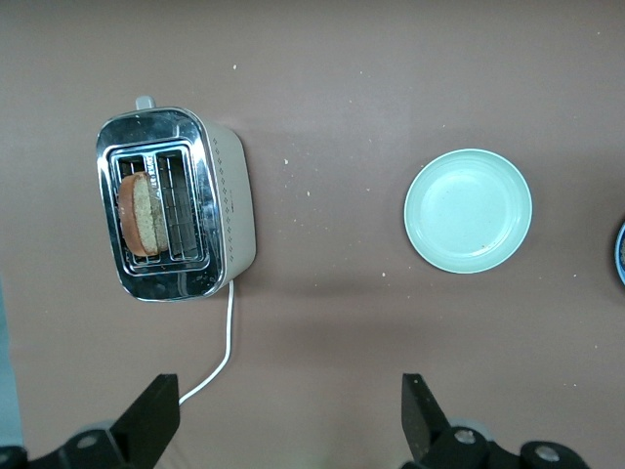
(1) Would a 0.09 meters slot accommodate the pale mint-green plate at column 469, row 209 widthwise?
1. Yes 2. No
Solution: 2
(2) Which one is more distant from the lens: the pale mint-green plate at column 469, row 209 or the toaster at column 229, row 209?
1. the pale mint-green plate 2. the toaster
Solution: 1
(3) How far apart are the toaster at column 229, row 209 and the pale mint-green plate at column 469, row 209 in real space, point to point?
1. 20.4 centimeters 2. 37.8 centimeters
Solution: 2
